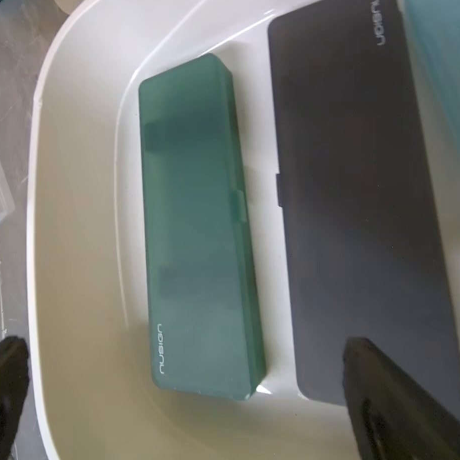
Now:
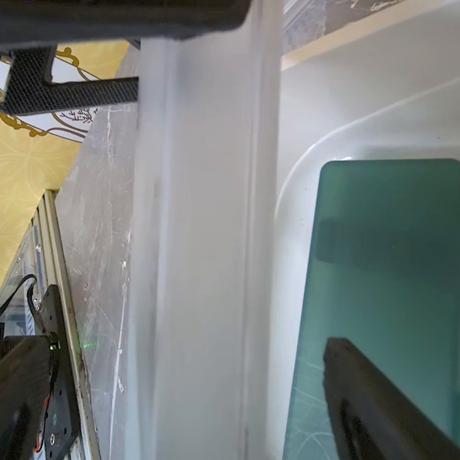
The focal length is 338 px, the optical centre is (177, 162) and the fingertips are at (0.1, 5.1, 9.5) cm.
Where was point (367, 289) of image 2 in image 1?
[178, 158]
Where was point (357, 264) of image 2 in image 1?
[170, 146]
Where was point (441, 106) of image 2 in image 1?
[202, 22]
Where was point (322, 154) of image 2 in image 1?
[141, 81]
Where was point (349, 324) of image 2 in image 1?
[171, 188]
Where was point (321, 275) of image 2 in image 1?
[151, 163]
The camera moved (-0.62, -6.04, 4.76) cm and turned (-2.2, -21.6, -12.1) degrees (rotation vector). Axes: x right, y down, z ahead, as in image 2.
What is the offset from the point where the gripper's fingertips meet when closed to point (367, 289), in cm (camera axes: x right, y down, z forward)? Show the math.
Match in image 1: (178, 158)
Lens distortion: small
With the camera's turn undone = (178, 158) rotated by (2.2, 21.6, 12.1) degrees = (313, 159)
Disparity in y = 159 - 289 = -130 px
Pixels from centre = 159 - 162 = -3 px
Depth = (focal length * move down - pixels from centre * move ahead) / disparity = (338 * (-6.04) - (-3) * 4.76) / (-130) = (-2041.52 - (-14.28)) / (-130) = -2027.24 / (-130) = 15.6 cm
Right of the camera ≈ 8.7 cm
Down from the camera ≈ 5.5 cm
From the fingertips = (right, down, depth) - fingertips = (8.7, 5.5, 15.6) - (0.1, 5.1, 9.5) = (8.6, 0.4, 6.1) cm
Between the fingers? no
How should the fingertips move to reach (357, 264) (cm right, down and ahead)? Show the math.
Match in image 1: (170, 146)
Lens distortion: small
With the camera's turn undone = (170, 146) rotated by (2.2, 21.6, 12.1) degrees = (307, 144)
Disparity in y = 144 - 264 = -120 px
Pixels from centre = 144 - 162 = -18 px
Depth = (focal length * move down - pixels from centre * move ahead) / disparity = (338 * (-6.04) - (-18) * 4.76) / (-120) = (-2041.52 - (-85.68)) / (-120) = -1955.84 / (-120) = 16.3 cm
Right of the camera ≈ 8.7 cm
Down from the camera ≈ 4.5 cm
From the fingertips = (right, down, depth) - fingertips = (8.7, 4.5, 16.3) - (0.1, 5.1, 9.5) = (8.6, -0.6, 6.8) cm
Between the fingers? no
